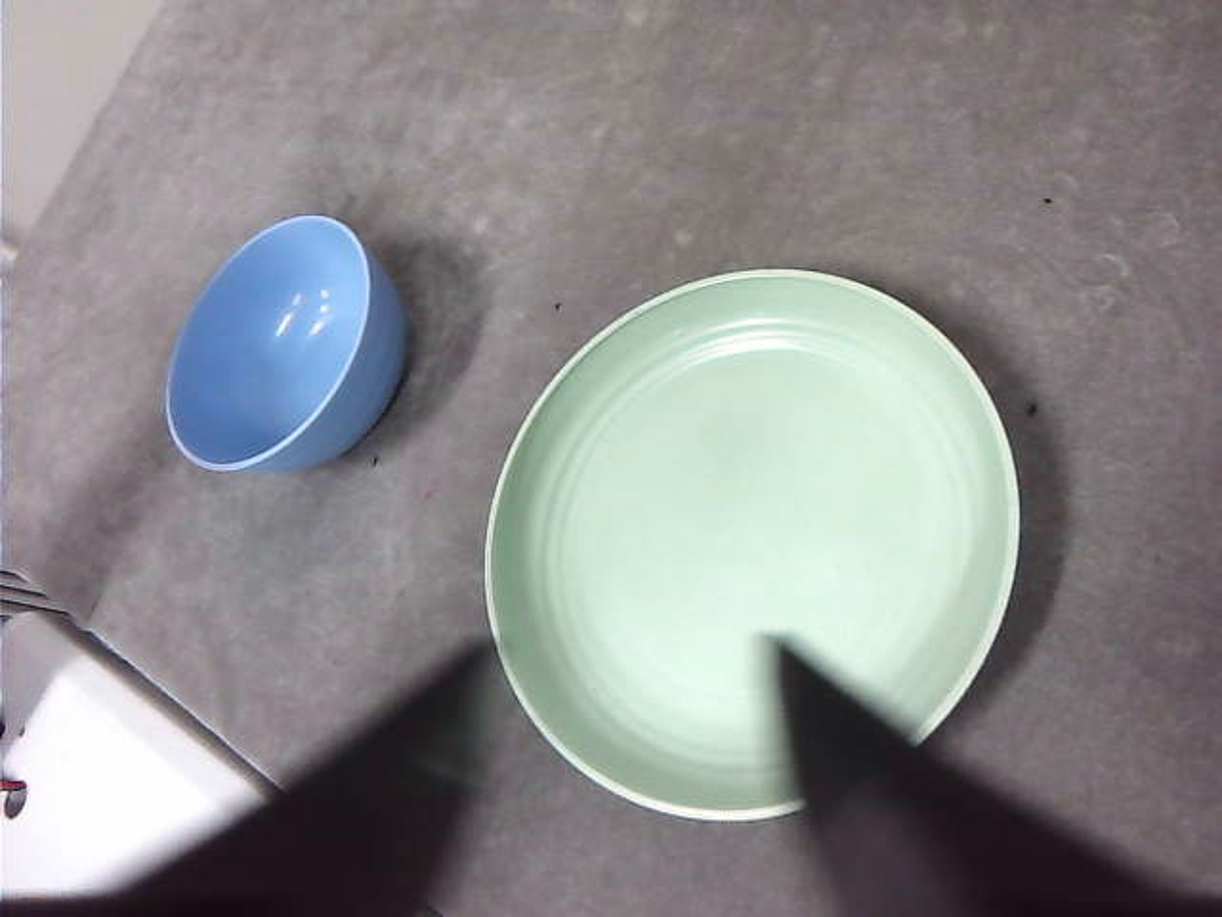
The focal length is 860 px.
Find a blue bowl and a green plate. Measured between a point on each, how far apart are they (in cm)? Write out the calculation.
Blue bowl: pixel (287, 367), depth ≈ 48.1 cm
Green plate: pixel (770, 457), depth ≈ 33.2 cm
Offset in the image plane ≈ 24.9 cm
Depth offset = 48.1 - 33.2 = 14.9 cm
Total distance = √(offset in the image plane² + depth offset²) = √(24.9² + 14.9²) = 29.0 cm
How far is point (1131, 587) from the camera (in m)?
0.266
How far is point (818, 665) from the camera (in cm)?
29.7
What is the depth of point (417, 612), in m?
0.393
